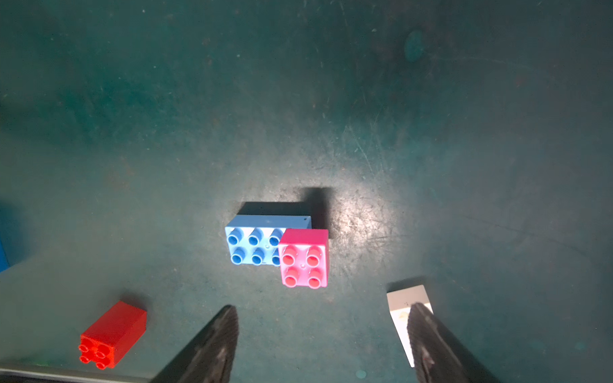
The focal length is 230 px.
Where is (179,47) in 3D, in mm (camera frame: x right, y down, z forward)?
(-86, -91, 157)

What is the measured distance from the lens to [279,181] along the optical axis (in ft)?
0.586

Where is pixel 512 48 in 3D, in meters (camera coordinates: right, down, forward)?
(0.120, -0.078, 0.127)

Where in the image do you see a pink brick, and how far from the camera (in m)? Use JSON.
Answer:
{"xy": [304, 258], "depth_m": 0.152}

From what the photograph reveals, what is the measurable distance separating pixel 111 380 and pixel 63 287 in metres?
0.144

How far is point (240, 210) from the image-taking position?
0.193 m

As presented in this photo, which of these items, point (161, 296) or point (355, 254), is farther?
point (161, 296)

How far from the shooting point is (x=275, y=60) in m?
0.150

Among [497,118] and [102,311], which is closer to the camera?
[497,118]

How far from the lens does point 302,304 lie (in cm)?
21.9

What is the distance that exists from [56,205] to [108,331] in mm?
124

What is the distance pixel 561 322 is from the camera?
18.1 centimetres

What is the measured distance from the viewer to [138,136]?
18.5 centimetres

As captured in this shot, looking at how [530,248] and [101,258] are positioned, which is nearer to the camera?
[530,248]

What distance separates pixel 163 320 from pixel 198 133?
0.209 m

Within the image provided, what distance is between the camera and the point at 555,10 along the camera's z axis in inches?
4.67

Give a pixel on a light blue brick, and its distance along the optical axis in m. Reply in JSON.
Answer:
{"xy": [254, 243], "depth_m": 0.173}

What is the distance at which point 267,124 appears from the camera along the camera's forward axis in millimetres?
165

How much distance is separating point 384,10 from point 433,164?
3.78 inches

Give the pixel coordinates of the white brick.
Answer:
(404,304)
